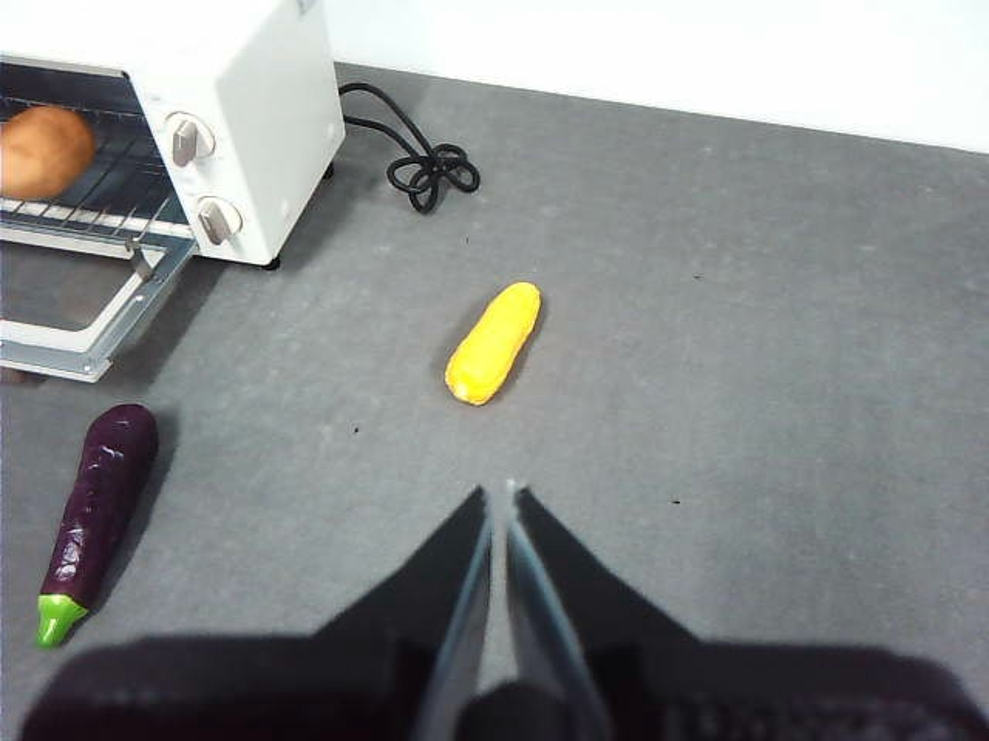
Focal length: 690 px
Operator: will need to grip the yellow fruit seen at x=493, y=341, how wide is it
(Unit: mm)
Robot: 43 mm
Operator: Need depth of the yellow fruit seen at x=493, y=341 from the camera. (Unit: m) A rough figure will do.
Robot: 0.55 m
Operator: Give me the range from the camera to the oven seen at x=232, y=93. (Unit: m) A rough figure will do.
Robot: 0.49 m
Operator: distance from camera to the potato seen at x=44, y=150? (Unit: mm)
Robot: 537 mm
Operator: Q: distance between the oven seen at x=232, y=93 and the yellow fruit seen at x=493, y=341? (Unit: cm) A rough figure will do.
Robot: 26 cm
